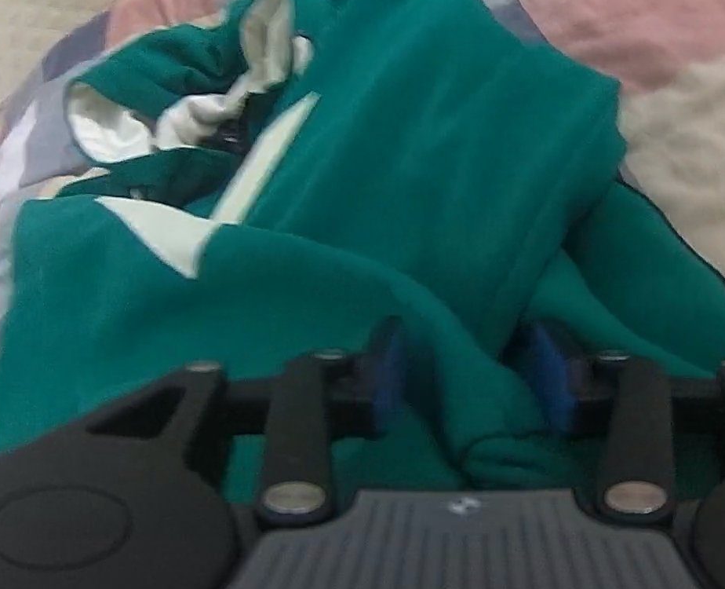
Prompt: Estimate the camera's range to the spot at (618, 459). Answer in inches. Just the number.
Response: 2.6

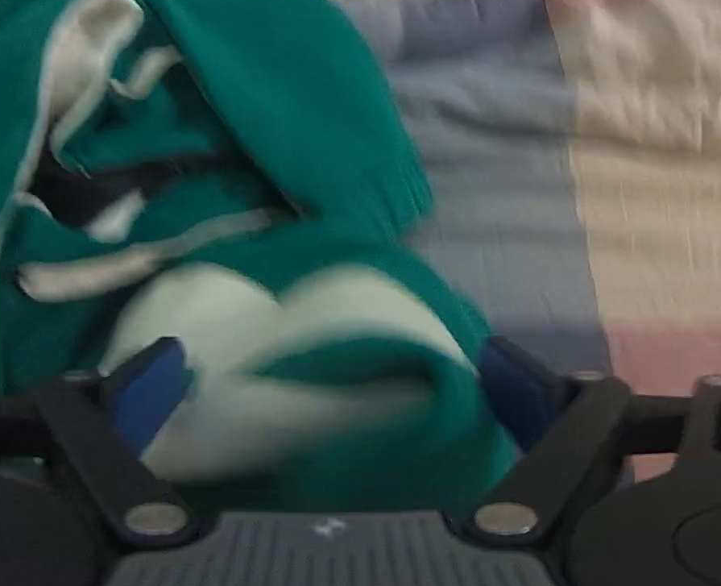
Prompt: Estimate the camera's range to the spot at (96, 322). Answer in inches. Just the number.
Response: 9.3

